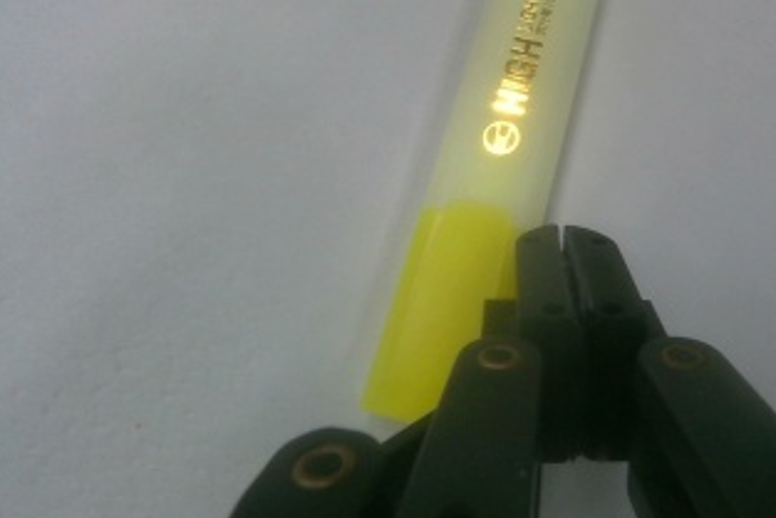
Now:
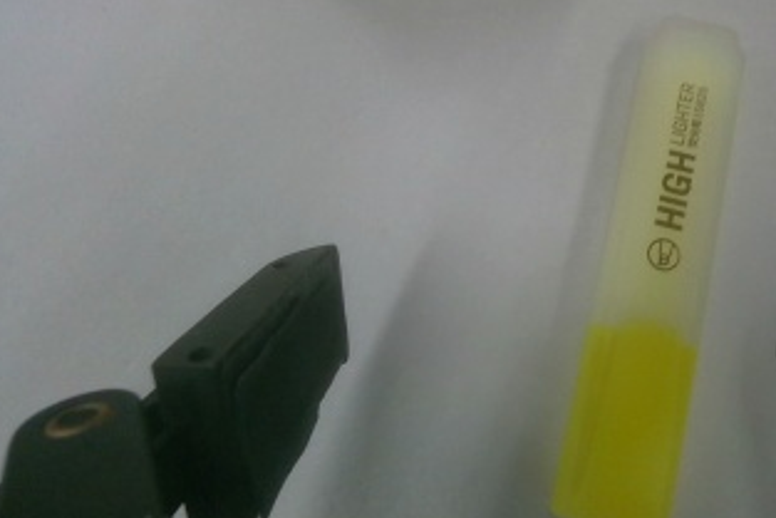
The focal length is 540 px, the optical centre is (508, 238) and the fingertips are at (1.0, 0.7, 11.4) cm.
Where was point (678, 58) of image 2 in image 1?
out of view
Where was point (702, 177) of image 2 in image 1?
[549, 67]
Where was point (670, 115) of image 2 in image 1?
[519, 5]
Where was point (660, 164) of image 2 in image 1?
[504, 52]
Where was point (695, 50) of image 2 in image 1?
out of view
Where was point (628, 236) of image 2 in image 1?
[465, 120]
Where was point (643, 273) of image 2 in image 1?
[477, 156]
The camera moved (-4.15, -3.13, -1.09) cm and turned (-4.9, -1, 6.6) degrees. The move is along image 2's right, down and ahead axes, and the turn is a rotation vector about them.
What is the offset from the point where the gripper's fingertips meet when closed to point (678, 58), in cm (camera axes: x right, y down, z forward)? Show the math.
In image 1: out of view, so can't triangulate
Depth ≈ 13.6 cm
Right of the camera = (x - centre x) · depth / focal length = (678 - 508) · 13.6 / 540 = 4.3 cm
Down from the camera = (y - centre y) · depth / focal length = (58 - 238) · 13.6 / 540 = -4.5 cm
Offset = (right, down, depth) - fingertips = (4.3, -4.5, 13.6) - (1.0, 0.7, 11.4) = (3.3, -5.2, 2.2) cm
Is that point where the fingertips would close? no
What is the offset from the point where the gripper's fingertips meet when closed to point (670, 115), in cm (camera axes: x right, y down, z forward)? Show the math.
In image 1: (519, 5)
Lens distortion: small
Without the rotation = (519, 5) rotated by (4.9, 1, -6.6) degrees = (498, -52)
Parallax in x = 498 - 670 = -172 px
Pixels from centre = 498 - 508 = -10 px
Depth = (focal length · move right - pixels from centre · move ahead) / parallax = (540 · (-4.15) - (-10) · (-1.09)) / (-172) = (-2241 - 10.9) / (-172) = -2251.9 / (-172) = 13.1 cm
Right of the camera = (x - centre x) · depth / focal length = (670 - 508) · 13.1 / 540 = 3.9 cm
Down from the camera = (y - centre y) · depth / focal length = (115 - 238) · 13.1 / 540 = -3.0 cm
Offset = (right, down, depth) - fingertips = (3.9, -3.0, 13.1) - (1.0, 0.7, 11.4) = (2.9, -3.7, 1.7) cm
Is that point where the fingertips would close? no
